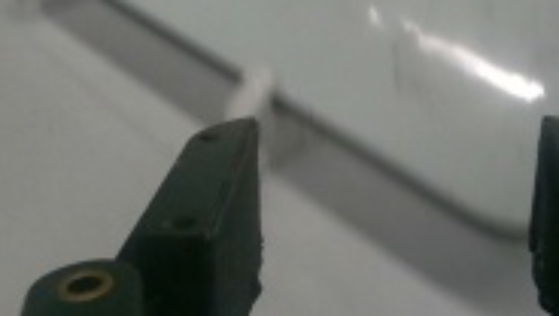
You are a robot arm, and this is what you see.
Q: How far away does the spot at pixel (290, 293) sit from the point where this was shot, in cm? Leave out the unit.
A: 20.9
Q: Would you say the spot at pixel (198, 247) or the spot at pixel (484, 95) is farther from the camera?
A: spot at pixel (484, 95)
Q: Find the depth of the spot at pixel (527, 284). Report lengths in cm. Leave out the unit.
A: 19.9
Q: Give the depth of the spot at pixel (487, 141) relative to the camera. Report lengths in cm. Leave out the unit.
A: 18.1
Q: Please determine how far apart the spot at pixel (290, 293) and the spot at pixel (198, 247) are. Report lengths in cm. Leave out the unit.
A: 14.0
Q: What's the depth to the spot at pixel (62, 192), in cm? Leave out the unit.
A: 25.1
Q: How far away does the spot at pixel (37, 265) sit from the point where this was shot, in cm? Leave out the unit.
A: 22.9
